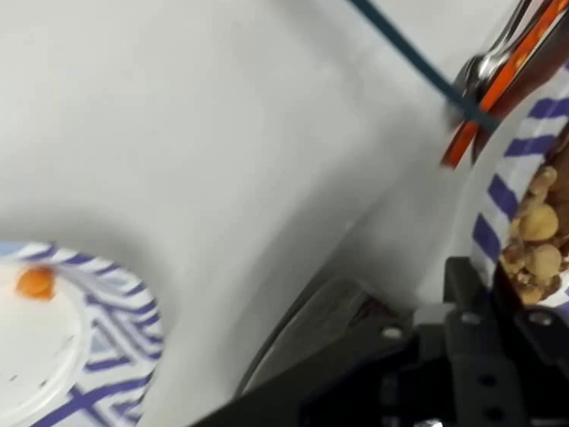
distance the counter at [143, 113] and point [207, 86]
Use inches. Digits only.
1.4
